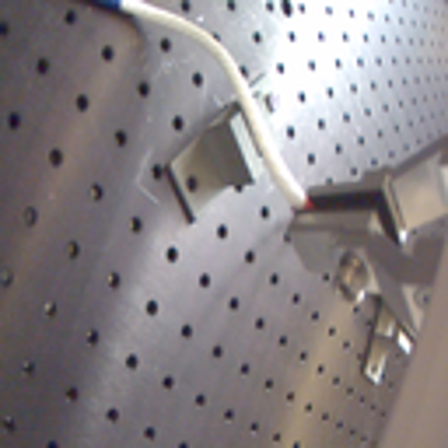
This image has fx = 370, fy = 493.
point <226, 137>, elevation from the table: 0.8 inches
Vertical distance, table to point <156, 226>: 0.0 inches
